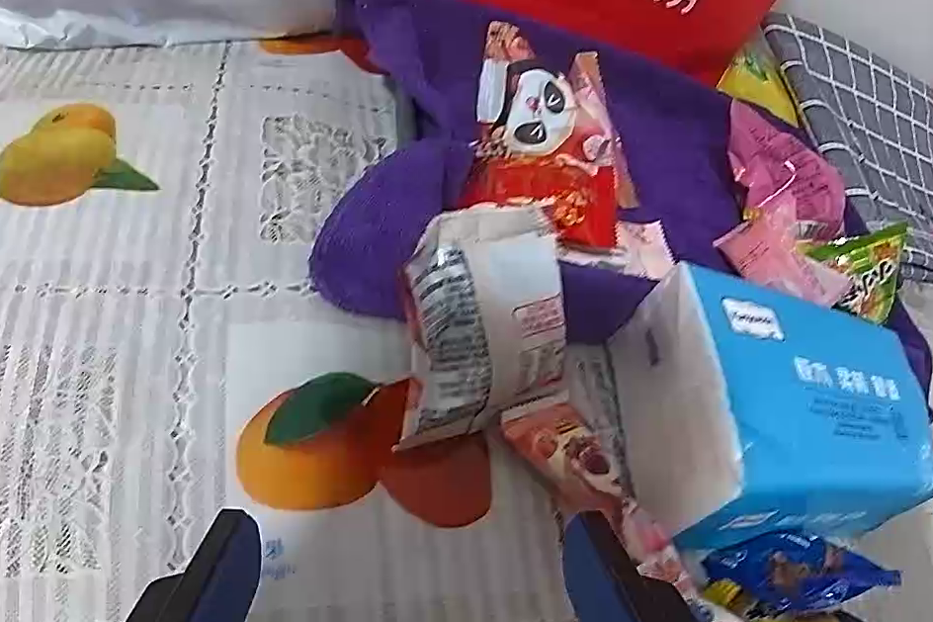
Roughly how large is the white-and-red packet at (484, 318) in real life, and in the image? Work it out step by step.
Actual span ≈ 7.2 cm
Edges: (482, 430), (488, 205)
Span in pixels = √((488 - 482)² + (430 - 205)²) = 225 px
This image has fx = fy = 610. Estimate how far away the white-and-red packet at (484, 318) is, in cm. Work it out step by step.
Distance = focal length × actual span / span in pixels = 610 × 7.2 / 225 = 19.5 cm
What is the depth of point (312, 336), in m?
0.205
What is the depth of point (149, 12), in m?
0.252
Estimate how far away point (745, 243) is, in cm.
27.9
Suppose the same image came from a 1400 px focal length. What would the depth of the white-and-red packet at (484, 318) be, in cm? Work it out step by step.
Distance = focal length × actual span / span in pixels = 1400 × 7.2 / 225 = 44.8 cm
